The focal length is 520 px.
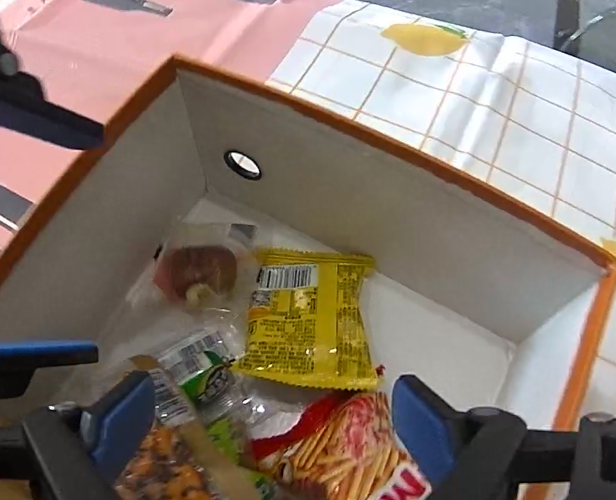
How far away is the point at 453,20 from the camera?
3.268 ft

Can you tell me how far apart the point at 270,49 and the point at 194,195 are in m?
0.152

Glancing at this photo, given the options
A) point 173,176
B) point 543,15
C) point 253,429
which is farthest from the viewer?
point 543,15

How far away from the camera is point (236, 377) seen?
0.251 meters

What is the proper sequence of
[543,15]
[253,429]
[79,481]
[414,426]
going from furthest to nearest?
[543,15], [253,429], [414,426], [79,481]

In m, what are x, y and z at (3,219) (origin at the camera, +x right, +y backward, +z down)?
(-0.208, -0.320, -0.022)

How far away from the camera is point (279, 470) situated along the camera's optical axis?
230 mm

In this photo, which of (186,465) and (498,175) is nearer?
(186,465)

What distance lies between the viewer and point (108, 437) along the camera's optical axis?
0.094 m

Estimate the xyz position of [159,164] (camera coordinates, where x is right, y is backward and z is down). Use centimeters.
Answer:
(-7.4, -25.6, -4.3)

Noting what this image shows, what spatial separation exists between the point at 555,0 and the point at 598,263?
3.737 feet

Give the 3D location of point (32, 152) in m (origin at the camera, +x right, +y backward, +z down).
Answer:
(-0.200, -0.343, -0.072)

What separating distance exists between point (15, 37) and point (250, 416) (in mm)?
393

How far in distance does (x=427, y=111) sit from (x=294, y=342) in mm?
199

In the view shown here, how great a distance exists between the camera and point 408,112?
359 mm

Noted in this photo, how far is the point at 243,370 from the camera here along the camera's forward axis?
0.250 meters

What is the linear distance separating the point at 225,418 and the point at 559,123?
0.315 m

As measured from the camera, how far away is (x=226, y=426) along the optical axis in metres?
0.235

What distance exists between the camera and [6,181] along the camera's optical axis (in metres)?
0.334

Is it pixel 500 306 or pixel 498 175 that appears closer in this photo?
pixel 500 306

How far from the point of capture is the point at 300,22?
0.399m

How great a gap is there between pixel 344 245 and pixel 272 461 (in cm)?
12.2

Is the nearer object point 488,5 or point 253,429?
point 253,429
